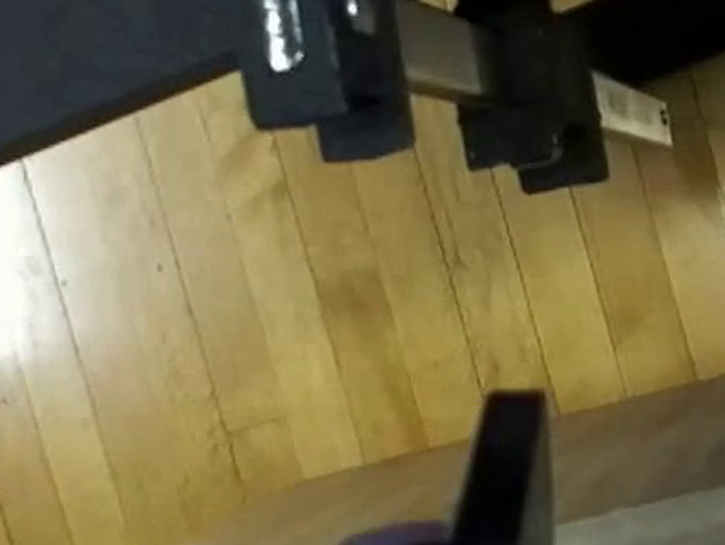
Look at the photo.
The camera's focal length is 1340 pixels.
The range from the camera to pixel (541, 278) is one hundred three centimetres.
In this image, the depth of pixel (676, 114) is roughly ninety-eight centimetres.
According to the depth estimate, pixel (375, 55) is twenty-three centimetres from the camera.
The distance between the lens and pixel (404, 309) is one hundred eight centimetres.
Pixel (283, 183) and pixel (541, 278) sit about twenty-three centimetres from each other.
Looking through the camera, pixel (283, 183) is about one hundred twelve centimetres away.
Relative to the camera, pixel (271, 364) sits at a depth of one hundred thirteen centimetres.
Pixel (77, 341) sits one hundred twenty centimetres from the camera.
